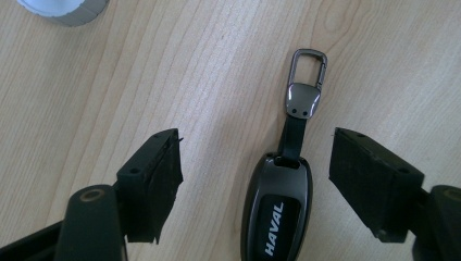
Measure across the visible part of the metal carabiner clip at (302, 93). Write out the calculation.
True span ≈ 4.2 cm
Opposite edges: (297, 118), (311, 51)
Span in the image = √((311 − 297)² + (118 − 51)²) = 68 px
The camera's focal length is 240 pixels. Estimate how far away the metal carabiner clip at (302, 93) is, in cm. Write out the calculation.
Depth = focal length × true span ÷ span in the image = 240 × 4.2 ÷ 68 = 14.8 cm
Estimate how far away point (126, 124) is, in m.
0.162
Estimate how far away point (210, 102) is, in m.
0.156
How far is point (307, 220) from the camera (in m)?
0.147
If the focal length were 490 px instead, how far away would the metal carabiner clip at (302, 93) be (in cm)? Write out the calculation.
Depth = focal length × true span ÷ span in the image = 490 × 4.2 ÷ 68 = 30.3 cm
